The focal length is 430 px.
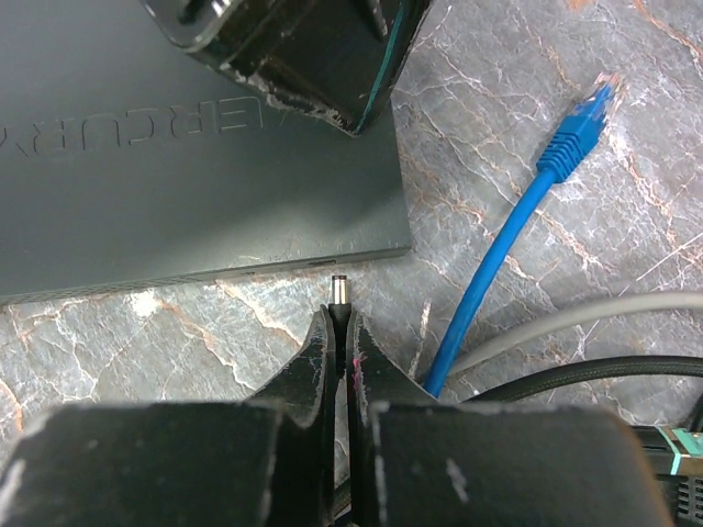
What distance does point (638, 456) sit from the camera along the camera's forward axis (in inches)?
1.25

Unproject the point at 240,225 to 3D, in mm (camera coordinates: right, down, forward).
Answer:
(-34, -12, 133)

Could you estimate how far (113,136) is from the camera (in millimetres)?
135

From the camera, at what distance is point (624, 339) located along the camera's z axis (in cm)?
15.5

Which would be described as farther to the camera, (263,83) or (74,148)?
(74,148)

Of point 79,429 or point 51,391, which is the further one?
point 51,391

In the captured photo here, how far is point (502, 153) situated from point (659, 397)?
105mm

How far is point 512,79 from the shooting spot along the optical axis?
6.41 inches

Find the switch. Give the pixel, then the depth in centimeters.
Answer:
[165, 166], 13.4 centimeters

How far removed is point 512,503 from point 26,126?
0.17 metres

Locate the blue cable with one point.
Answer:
(493, 264)

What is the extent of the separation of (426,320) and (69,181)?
0.13 metres

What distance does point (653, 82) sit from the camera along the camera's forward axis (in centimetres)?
16.3

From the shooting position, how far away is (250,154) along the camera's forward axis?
0.14 m

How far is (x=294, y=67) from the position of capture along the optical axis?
76 mm

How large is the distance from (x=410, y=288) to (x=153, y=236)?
0.09 m

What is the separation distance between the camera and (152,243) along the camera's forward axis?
0.434ft

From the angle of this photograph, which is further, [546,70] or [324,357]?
[546,70]

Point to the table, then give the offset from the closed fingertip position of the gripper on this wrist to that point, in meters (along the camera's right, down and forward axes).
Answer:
(165, 329), offset (-0.065, 0.003, 0.006)

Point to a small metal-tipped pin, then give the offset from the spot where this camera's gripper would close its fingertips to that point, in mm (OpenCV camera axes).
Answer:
(341, 289), offset (-1, -13, -7)

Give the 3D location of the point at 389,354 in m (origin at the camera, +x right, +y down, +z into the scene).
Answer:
(0.014, 0.032, 0.154)
